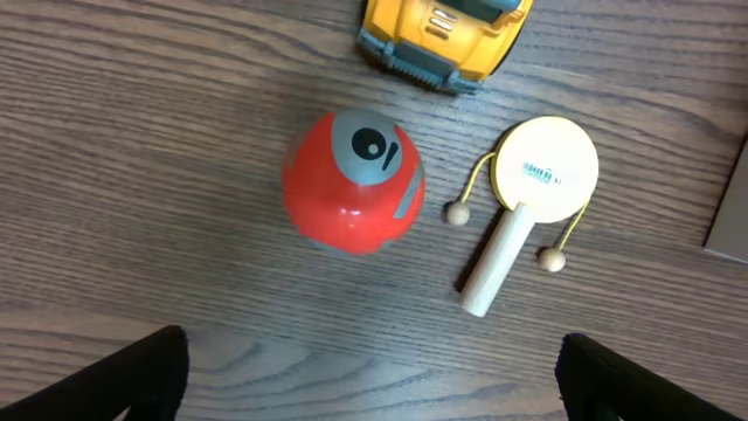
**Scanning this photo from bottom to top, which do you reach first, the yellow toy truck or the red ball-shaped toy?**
the red ball-shaped toy

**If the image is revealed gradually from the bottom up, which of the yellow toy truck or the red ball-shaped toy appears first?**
the red ball-shaped toy

